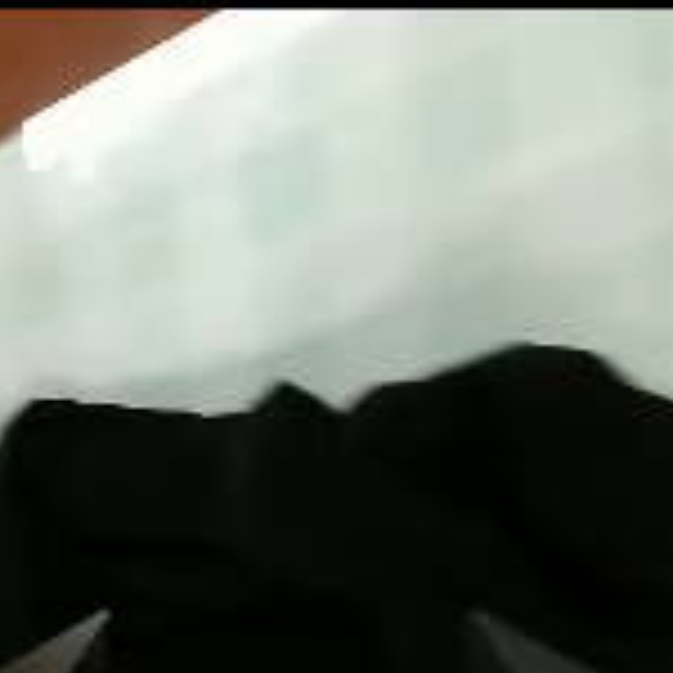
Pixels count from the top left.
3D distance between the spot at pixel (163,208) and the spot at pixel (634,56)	8.2 inches
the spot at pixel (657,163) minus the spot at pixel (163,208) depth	-5.0 inches
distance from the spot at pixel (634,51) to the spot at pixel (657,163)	1.4 inches
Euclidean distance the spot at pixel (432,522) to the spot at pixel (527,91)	5.8 inches
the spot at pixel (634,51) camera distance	13.2 inches
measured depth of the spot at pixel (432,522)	13.3 inches
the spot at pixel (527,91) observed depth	14.1 inches
